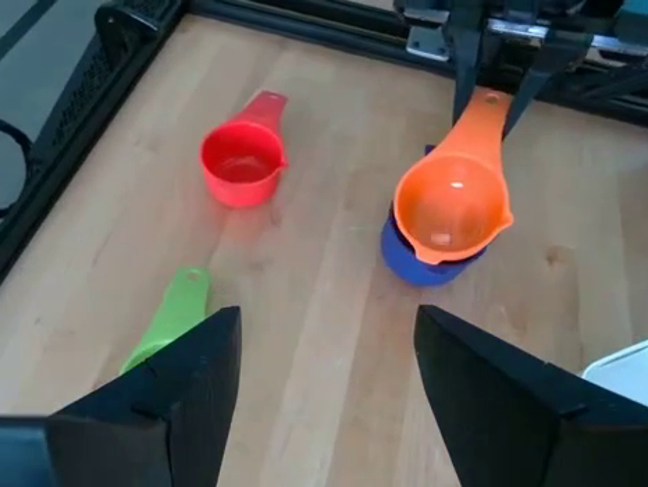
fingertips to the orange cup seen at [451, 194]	266 millimeters
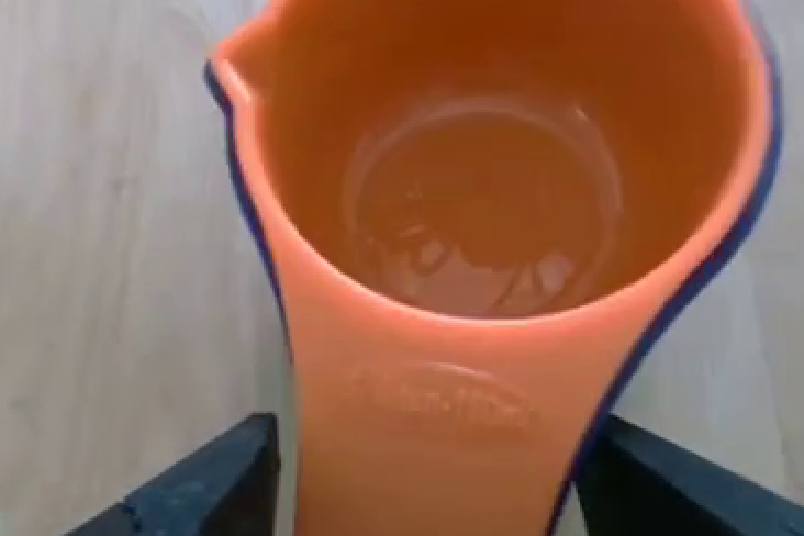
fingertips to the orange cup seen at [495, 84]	76 millimeters
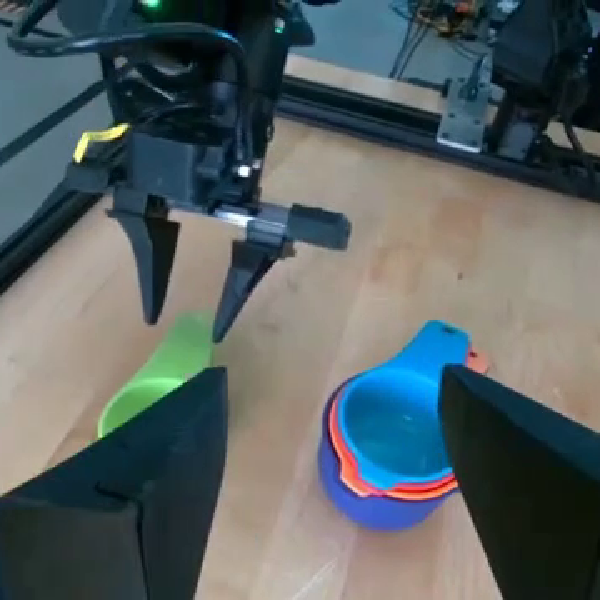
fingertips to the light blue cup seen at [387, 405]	211 millimeters
